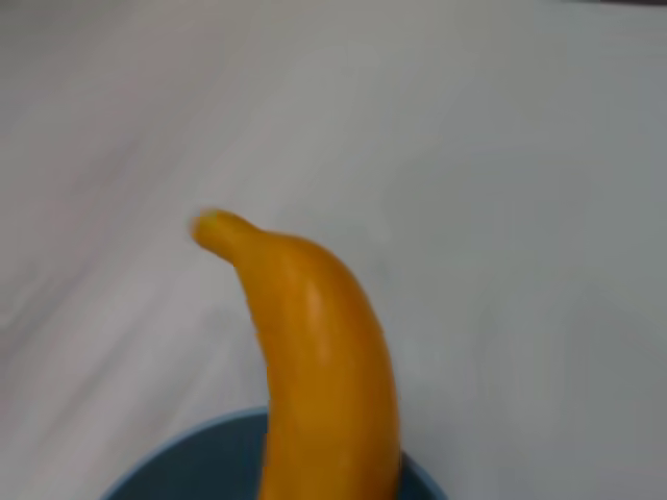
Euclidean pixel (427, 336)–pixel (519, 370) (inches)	1.7
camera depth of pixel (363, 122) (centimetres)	40.7
